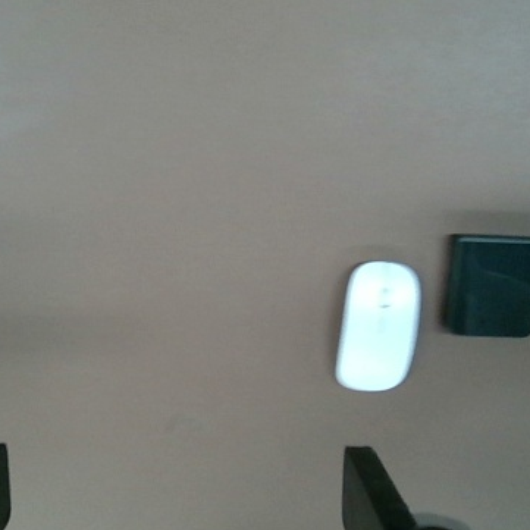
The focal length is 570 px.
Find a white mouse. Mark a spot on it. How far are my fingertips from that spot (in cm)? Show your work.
Where the fingertips would meet: at (175, 476), depth ≈ 16.4 cm
White mouse: at (380, 307), depth ≈ 46.1 cm
Forward = object depth - fingertip depth = 46.1 - 16.4 = 29.7 cm
Right of the fingertips ≈ 14.8 cm
Down from the fingertips ≈ -2.5 cm
Total distance = √(forward² + right² + down²) = √(29.7² + 14.8² + (-2.5)²) = 33.3 cm
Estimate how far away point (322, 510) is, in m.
0.52
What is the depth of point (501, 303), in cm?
47.0
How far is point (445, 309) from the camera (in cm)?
48.1
